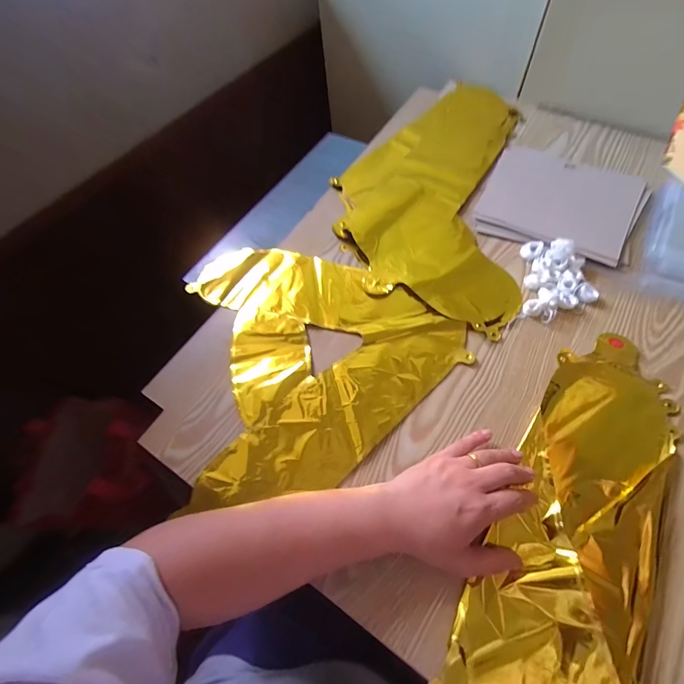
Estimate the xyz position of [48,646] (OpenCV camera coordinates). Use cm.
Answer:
(-16.2, 16.8, 19.9)

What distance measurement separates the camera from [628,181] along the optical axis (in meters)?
0.53

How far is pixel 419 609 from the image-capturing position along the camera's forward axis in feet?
1.01

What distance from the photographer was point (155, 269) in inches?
34.28

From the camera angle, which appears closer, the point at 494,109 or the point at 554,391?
the point at 554,391

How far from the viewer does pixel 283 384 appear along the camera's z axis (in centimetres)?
42.6

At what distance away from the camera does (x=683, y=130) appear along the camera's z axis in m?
0.35

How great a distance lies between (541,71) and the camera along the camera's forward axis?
613 mm

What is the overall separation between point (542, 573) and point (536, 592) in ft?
0.05

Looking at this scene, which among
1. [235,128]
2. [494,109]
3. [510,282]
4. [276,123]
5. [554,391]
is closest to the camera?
[554,391]

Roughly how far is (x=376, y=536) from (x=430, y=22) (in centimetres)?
107.3

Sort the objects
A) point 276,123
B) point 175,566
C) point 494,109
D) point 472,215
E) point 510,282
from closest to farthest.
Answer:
1. point 175,566
2. point 510,282
3. point 472,215
4. point 494,109
5. point 276,123

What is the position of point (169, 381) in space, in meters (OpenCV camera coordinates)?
(-0.209, 0.047, 0.435)

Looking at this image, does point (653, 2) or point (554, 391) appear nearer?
point (554, 391)

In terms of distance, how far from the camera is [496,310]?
44.4 centimetres

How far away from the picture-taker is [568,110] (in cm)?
62.9

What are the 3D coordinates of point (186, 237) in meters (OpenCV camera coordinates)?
(-0.407, -0.273, 0.942)

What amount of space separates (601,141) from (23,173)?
0.96 metres

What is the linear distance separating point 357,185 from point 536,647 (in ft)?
1.89

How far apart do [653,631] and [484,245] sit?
1.402ft

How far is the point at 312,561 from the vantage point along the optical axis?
293 mm

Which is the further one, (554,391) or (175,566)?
(554,391)

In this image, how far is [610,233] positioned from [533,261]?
0.12 meters
